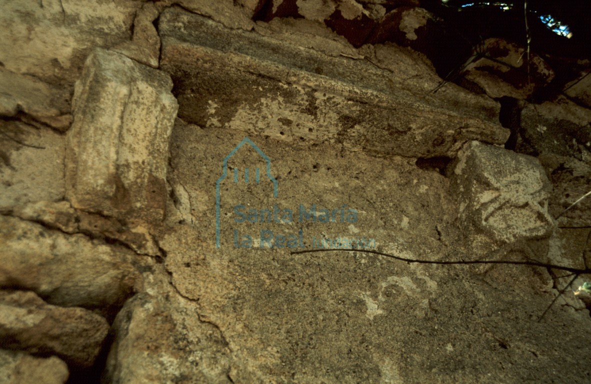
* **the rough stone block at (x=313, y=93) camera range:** 44 in
